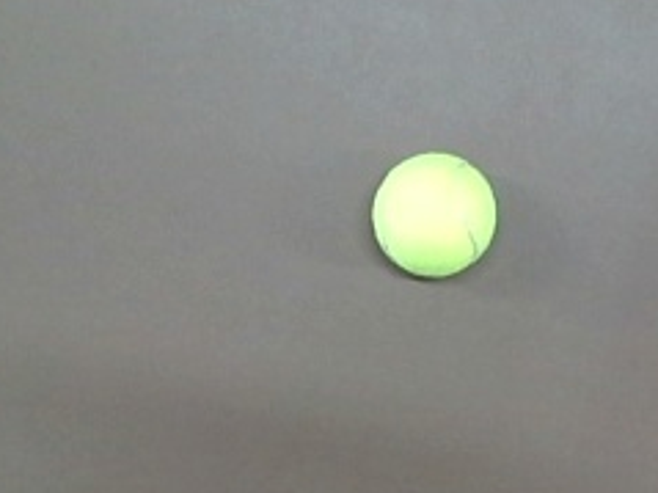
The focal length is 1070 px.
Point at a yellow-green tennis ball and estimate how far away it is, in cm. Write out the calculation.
Location: (436, 210)
Edges: (434, 152), (434, 276)
Span in the image = 276 − 152 = 124 px
Real span ≈ 6.5 cm
Depth = focal length × real span ÷ span in the image = 1070 × 6.5 ÷ 124 = 56.1 cm
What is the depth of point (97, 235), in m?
0.613
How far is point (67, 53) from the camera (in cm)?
59.2
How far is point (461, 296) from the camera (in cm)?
62.4
